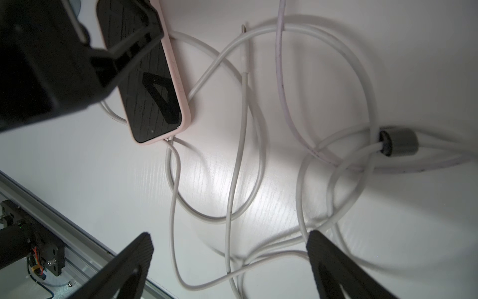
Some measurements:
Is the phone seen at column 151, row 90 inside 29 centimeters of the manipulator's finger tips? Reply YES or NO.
YES
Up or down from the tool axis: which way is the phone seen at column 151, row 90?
up
